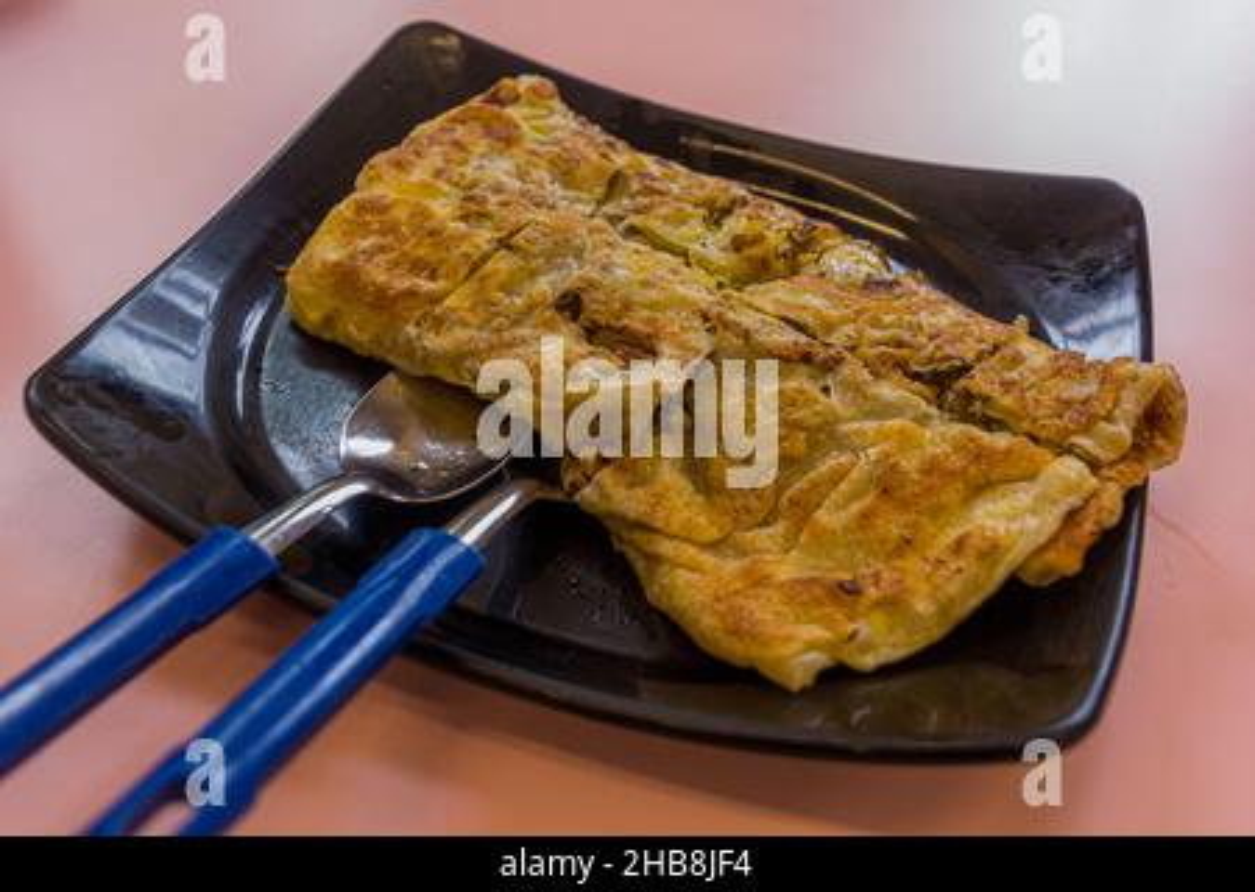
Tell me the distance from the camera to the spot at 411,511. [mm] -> about 467 mm
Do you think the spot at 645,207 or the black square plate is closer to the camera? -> the black square plate
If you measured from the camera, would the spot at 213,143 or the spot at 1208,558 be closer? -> the spot at 1208,558
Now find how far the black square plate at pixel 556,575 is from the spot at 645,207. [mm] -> about 114 mm
